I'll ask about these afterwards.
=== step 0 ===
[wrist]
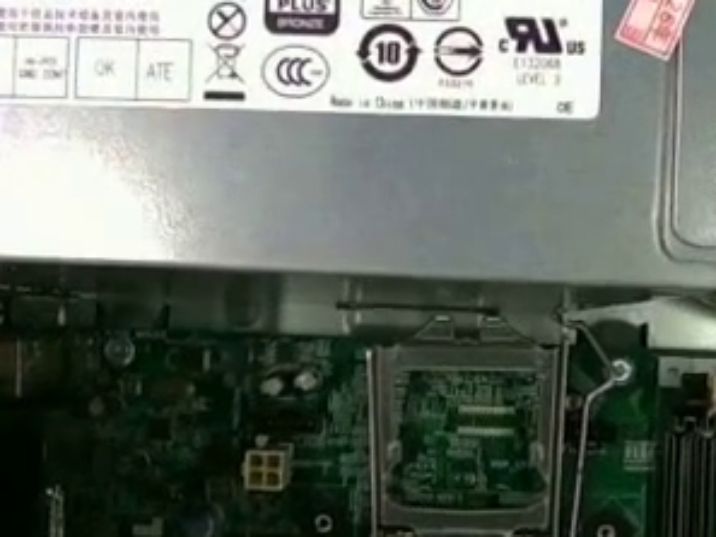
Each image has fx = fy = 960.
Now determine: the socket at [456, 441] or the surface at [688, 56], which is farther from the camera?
the socket at [456, 441]

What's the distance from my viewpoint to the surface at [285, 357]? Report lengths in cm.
~25 cm

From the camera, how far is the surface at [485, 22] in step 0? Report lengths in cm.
~11 cm

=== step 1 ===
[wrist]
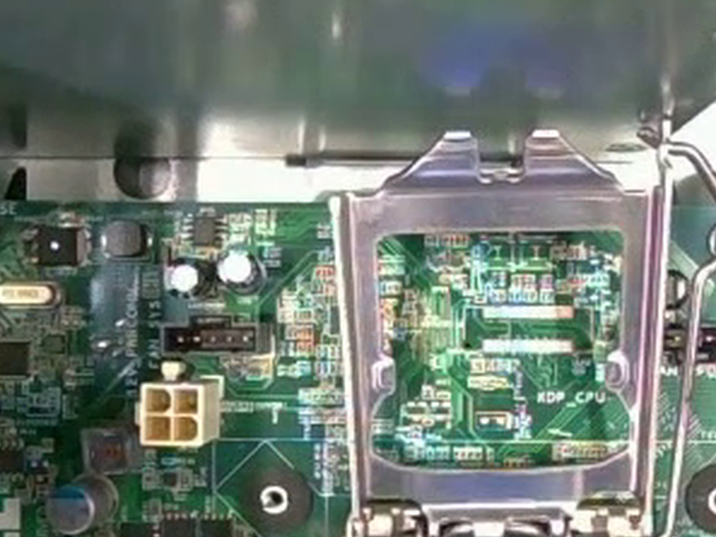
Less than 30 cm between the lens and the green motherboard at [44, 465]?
yes

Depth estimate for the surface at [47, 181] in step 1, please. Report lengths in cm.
~17 cm

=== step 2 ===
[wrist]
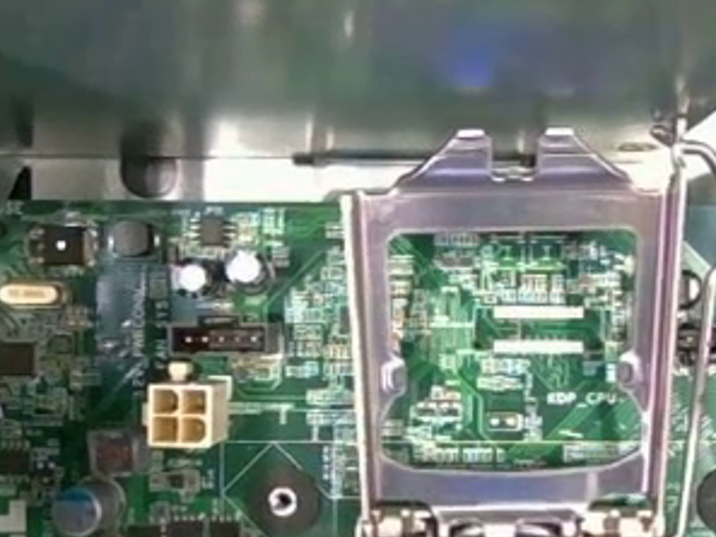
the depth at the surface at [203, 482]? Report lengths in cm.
~16 cm

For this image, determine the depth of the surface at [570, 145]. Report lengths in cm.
~13 cm

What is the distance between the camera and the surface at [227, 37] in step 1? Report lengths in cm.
~10 cm

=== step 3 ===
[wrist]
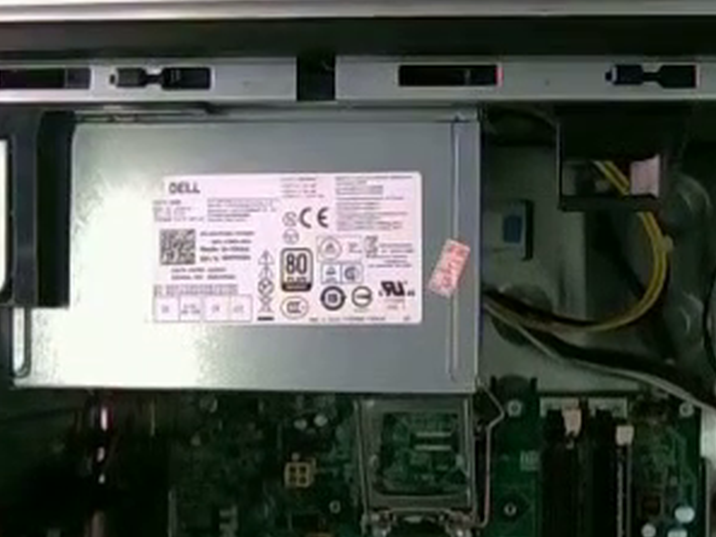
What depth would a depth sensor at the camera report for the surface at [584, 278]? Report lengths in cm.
~41 cm

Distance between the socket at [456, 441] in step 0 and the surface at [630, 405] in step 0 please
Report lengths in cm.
~5 cm

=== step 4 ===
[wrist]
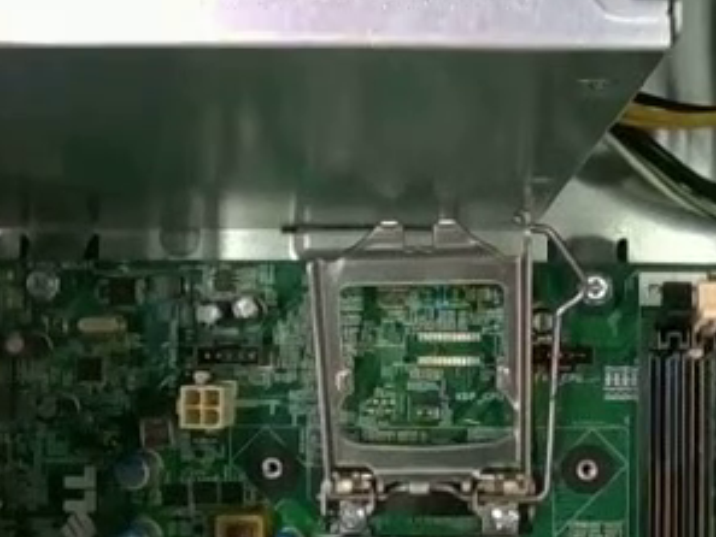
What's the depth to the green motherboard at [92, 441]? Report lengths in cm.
~23 cm

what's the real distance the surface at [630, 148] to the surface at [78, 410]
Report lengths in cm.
~14 cm

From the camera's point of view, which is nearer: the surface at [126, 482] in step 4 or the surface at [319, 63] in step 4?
the surface at [319, 63] in step 4

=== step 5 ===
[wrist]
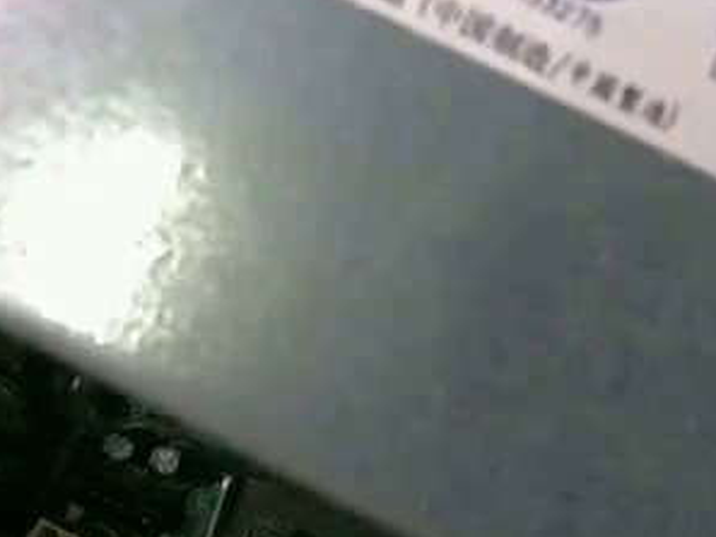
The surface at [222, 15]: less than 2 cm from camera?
no

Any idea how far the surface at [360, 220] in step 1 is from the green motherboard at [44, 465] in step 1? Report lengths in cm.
~7 cm

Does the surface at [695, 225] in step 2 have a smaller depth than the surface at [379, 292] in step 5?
no

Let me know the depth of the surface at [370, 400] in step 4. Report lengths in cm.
~23 cm

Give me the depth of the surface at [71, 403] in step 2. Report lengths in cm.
~16 cm

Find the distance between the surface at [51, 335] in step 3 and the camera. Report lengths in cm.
~28 cm

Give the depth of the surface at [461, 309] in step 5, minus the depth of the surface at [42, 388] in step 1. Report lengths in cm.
-12 cm

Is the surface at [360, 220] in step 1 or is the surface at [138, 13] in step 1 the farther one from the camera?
the surface at [360, 220] in step 1

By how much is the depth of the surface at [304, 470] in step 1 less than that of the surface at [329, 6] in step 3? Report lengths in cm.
28 cm

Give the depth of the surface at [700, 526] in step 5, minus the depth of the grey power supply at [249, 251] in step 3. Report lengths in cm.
-24 cm

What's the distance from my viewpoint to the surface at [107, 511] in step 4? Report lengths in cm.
~23 cm

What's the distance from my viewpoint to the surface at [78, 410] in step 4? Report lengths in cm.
~23 cm

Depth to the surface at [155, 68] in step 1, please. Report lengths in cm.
~11 cm

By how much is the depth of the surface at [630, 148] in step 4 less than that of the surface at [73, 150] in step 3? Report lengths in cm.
7 cm

